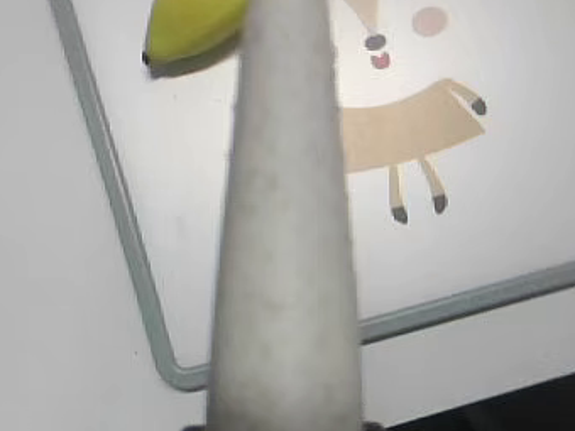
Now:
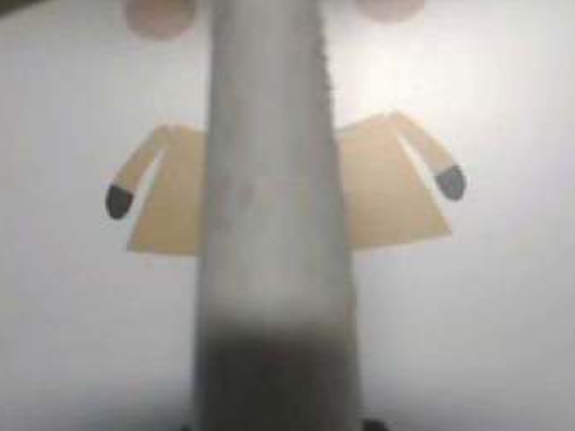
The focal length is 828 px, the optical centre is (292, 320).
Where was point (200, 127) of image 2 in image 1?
[355, 106]
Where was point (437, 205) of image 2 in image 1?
[474, 119]
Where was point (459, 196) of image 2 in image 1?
[484, 113]
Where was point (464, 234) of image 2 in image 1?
[492, 130]
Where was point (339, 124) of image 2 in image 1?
[418, 89]
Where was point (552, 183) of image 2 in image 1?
[526, 96]
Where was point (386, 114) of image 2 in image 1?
[438, 81]
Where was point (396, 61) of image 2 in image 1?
[439, 54]
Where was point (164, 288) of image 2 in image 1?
[349, 188]
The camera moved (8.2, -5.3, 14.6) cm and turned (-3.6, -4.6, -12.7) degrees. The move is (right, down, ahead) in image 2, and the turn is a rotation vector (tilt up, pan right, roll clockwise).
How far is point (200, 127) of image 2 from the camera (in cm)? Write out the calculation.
In image 1: (355, 106)
Lens distortion: small
Without the rotation = (355, 106) rotated by (3.6, 4.6, 12.7) degrees = (477, 74)
Shift in x = 477 - 200 = 277 px
Pixels from centre = 477 - 292 = 185 px
Depth = (focal length × move right - pixels from centre × move ahead) / shift = (828 × 8.2 - 185 × 14.6) / 277 = (6789.6 - 2701) / 277 = 4088.6 / 277 = 14.8 cm
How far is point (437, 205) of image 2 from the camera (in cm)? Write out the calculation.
In image 1: (474, 119)
Lens distortion: small
Without the rotation = (474, 119) rotated by (3.6, 4.6, 12.7) degrees = (596, 113)
Shift in x = 596 - 437 = 159 px
Pixels from centre = 596 - 292 = 304 px
Depth = (focal length × move right - pixels from centre × move ahead) / shift = (828 × 8.2 - 304 × 14.6) / 159 = (6789.6 - 4438.4) / 159 = 2351.2 / 159 = 14.8 cm
